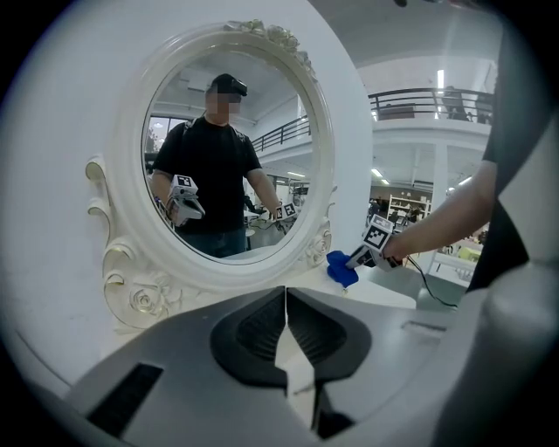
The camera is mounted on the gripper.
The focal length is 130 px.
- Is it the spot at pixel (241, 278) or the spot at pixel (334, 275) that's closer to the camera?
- The spot at pixel (241, 278)
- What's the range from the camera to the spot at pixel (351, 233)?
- Roughly 73.6 centimetres
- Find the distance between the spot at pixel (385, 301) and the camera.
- Roughly 40.5 centimetres
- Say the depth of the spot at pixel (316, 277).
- Roughly 45.0 centimetres
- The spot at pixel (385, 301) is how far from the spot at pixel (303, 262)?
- Roughly 39.4 centimetres
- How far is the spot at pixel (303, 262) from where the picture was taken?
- Roughly 43.8 centimetres
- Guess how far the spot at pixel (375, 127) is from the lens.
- Roughly 204.4 centimetres
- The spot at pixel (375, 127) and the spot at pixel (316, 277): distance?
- Roughly 326.4 centimetres
